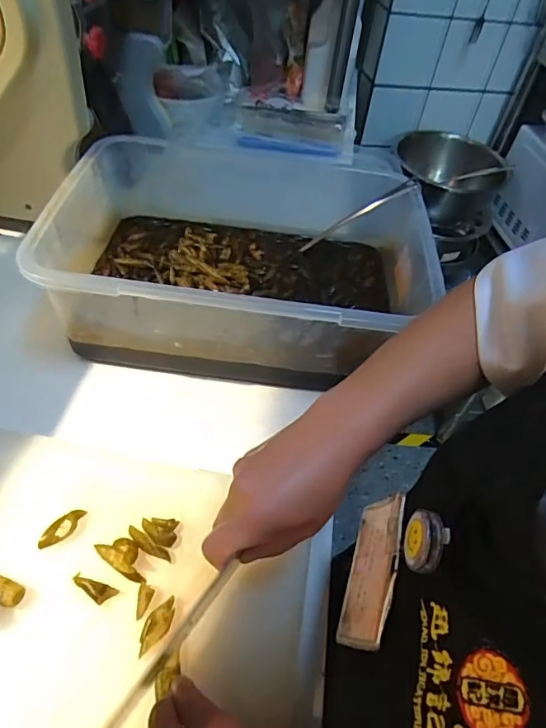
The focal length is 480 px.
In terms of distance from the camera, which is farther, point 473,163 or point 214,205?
point 473,163

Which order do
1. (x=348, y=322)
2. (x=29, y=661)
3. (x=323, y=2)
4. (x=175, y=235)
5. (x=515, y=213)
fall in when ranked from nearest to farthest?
(x=29, y=661) → (x=348, y=322) → (x=175, y=235) → (x=323, y=2) → (x=515, y=213)

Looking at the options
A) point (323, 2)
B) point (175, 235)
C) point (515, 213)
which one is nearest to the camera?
point (175, 235)

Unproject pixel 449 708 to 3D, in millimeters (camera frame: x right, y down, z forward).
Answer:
(78, 153, 214)

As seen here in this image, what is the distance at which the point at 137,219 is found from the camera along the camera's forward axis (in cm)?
66.4

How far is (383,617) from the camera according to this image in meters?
0.272

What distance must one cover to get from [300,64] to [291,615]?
1.061 meters

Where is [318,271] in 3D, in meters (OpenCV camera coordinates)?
(0.060, -0.122, 0.630)

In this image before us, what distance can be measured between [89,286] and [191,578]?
262mm

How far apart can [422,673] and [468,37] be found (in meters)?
1.395

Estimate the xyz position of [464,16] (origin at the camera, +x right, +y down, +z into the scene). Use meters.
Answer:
(0.454, -0.822, 1.137)

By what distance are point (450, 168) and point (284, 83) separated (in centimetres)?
53.6

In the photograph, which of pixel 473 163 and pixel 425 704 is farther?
pixel 473 163

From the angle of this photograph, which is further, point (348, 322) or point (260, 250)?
point (260, 250)

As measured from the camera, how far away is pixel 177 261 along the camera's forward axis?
59.9 cm

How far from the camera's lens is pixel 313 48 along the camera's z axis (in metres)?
1.033

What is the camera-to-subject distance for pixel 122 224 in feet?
2.149

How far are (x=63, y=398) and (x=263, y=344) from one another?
0.729ft

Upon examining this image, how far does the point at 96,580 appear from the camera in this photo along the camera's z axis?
1.225 ft

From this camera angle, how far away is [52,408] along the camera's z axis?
0.506 m

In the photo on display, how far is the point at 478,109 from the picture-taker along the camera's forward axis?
1.294m

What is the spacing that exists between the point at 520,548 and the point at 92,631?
30.2cm

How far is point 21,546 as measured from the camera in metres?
0.384
